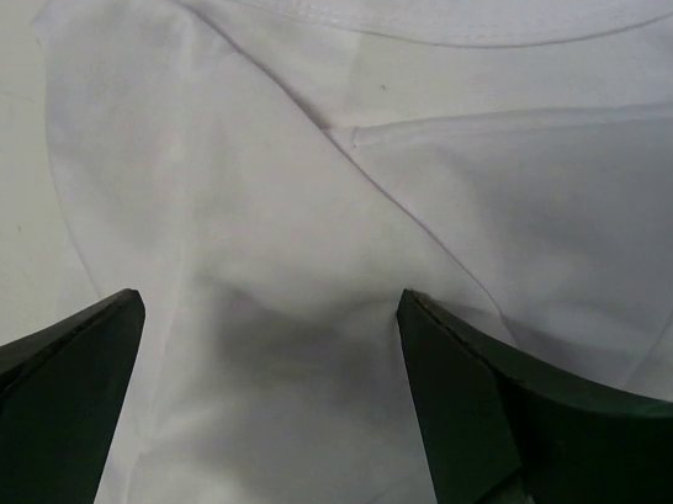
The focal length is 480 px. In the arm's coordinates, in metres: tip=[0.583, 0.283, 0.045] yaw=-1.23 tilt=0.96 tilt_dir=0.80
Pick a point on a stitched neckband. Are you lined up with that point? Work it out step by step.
Stitched neckband: pixel (414, 8)
Where the gripper would land if lowered straight down: (309, 293)
Error right in the picture ≈ 0.036 m
Error up in the picture ≈ 0.089 m
Picture right, in the arm's axes = (cos(yaw), sin(yaw)) = (cos(-1.23), sin(-1.23)) = (0.334, -0.942)
Picture up, in the arm's axes = (-sin(yaw), cos(yaw)) = (0.942, 0.334)
Move = error right × picture right + error up × picture up = 0.036 × (0.334, -0.942) + 0.089 × (0.942, 0.334) = (0.096, -0.004) m
Target = tip + move = (0.583, 0.283) + (0.096, -0.004) = (0.679, 0.279) m
Length of the move = √(0.096² + (-0.004)²) = 0.096 m
Lined up (within 0.02 m)? 0.096 ≥ 0.02, so no
